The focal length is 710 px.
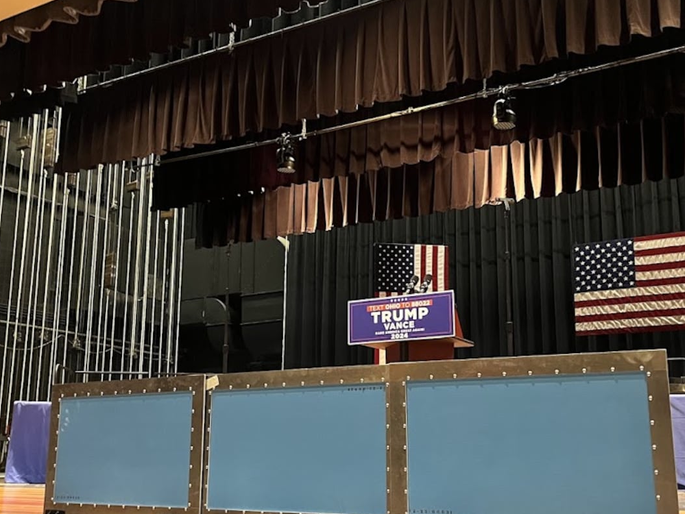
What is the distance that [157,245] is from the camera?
41.8 ft

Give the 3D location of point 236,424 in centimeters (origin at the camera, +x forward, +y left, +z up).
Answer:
(217, 33, -52)

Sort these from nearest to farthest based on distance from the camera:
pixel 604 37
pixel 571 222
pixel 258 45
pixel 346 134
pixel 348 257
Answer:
pixel 604 37 < pixel 258 45 < pixel 346 134 < pixel 571 222 < pixel 348 257

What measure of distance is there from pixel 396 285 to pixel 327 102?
5187 millimetres

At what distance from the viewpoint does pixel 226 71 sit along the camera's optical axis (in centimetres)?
652

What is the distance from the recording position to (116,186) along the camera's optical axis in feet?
38.8

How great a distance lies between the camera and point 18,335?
33.1 ft

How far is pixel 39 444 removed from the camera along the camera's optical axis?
6449 mm

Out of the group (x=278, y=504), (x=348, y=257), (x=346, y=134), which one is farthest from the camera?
(x=348, y=257)

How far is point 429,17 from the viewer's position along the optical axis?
222 inches

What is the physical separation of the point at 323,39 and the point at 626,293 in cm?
563

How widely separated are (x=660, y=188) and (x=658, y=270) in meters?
1.64

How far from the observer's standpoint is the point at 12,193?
10.4 metres

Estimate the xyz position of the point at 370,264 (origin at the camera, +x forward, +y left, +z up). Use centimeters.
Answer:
(1216, -49, -13)

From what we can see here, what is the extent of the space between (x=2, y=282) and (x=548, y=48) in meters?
8.29

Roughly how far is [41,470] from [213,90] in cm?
376

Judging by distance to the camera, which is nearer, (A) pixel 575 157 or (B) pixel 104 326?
(A) pixel 575 157

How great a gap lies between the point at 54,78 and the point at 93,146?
125 cm

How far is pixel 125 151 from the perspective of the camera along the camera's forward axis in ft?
22.8

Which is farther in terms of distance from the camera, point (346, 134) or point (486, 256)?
point (486, 256)

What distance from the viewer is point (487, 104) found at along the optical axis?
22.0ft

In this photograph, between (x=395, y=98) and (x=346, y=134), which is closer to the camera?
(x=395, y=98)

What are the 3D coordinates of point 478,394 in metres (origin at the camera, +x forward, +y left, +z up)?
(1.86, -0.36, -0.37)
